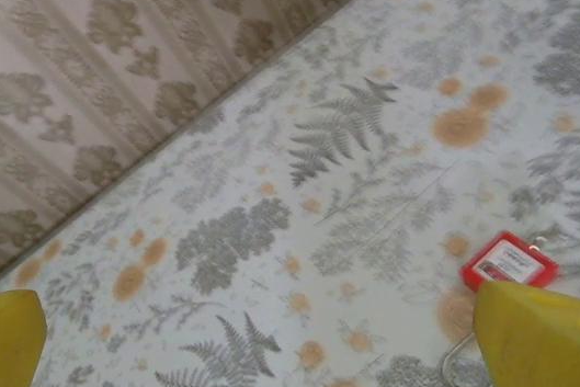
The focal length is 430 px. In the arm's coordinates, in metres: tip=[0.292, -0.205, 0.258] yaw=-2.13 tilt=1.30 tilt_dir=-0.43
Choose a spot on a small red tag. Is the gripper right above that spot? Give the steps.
Small red tag: at (508, 259)
Spot straight below the gripper: below the picture
Gap right in the picture ≈ 0.085 m
Gap up in the picture ≈ 0.112 m
Picture right, in the arm's axes = (cos(yaw), sin(yaw)) = (cos(-2.13), sin(-2.13)) = (-0.531, -0.848)
Picture up, in the arm's axes = (-sin(yaw), cos(yaw)) = (0.848, -0.531)
Move = gap right × picture right + gap up × picture up = 0.085 × (-0.531, -0.848) + 0.112 × (0.848, -0.531) = (0.050, -0.132) m
Goal = tip + move = (0.292, -0.205) + (0.050, -0.132) = (0.342, -0.337) m
Length of the move = √(0.050² + (-0.132)²) = 0.141 m
Lined up (within 0.02 m)? 0.141 ≥ 0.02, so no
